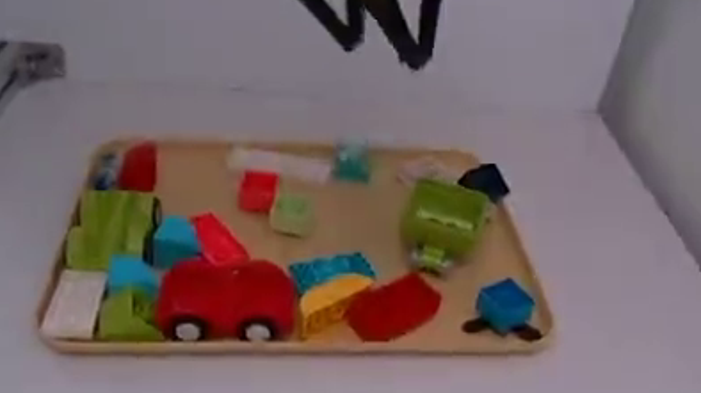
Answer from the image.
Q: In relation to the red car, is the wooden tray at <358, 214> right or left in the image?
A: right
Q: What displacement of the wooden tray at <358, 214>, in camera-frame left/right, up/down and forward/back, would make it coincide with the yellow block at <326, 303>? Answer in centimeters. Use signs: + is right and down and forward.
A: [-2.1, +6.5, -13.5]
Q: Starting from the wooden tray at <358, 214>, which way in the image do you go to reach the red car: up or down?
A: down
